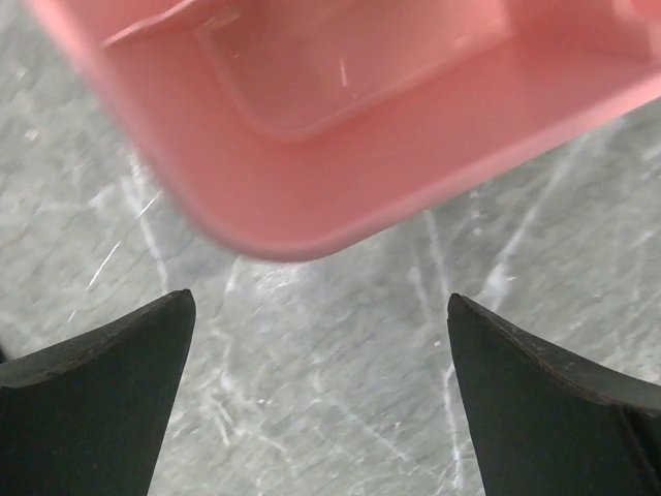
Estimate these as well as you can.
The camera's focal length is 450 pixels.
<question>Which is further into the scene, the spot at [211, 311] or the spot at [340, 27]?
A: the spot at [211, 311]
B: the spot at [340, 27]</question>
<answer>A: the spot at [211, 311]</answer>
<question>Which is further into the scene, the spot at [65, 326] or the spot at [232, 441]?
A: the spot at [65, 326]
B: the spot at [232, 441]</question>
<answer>B: the spot at [232, 441]</answer>
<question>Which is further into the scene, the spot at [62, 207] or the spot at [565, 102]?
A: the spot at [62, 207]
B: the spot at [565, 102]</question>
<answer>A: the spot at [62, 207]</answer>
